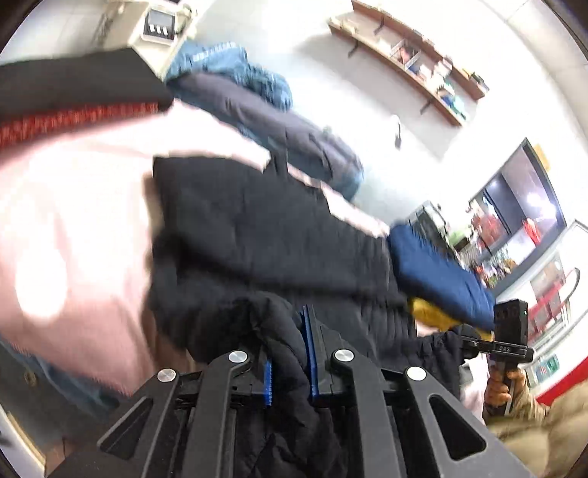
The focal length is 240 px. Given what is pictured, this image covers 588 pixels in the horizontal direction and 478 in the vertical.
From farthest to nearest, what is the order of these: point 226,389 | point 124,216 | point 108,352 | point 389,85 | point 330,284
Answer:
point 389,85
point 330,284
point 124,216
point 108,352
point 226,389

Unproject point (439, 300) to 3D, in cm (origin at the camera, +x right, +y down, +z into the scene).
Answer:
(36.2, 14.8, 48.9)

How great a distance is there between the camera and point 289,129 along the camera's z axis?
3.399 ft

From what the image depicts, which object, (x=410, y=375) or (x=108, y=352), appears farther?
(x=108, y=352)

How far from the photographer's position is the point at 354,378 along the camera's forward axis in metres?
0.06

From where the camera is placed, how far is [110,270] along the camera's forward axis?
0.547 ft

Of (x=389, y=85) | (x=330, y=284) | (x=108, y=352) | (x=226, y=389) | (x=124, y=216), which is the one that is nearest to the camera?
(x=226, y=389)

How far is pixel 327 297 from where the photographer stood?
12.14 inches

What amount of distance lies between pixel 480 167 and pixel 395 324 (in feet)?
5.53

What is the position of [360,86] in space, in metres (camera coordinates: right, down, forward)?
(0.483, -1.120, 1.406)

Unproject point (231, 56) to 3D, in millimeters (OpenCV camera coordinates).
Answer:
(-434, -1291, 1241)

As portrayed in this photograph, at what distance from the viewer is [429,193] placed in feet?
4.98

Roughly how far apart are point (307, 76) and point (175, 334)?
189.3 cm

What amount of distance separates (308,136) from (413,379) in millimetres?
1116

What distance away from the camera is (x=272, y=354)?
3.26 inches

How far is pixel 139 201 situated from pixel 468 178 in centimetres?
192.2

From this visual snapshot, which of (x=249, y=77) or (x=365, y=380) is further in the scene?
(x=249, y=77)

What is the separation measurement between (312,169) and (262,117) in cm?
36.7

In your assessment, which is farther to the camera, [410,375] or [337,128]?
[337,128]

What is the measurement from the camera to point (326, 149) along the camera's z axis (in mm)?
1045

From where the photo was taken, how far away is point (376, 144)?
153.3 centimetres

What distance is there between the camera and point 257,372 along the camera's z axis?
0.07 metres

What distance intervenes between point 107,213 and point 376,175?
66.44 inches
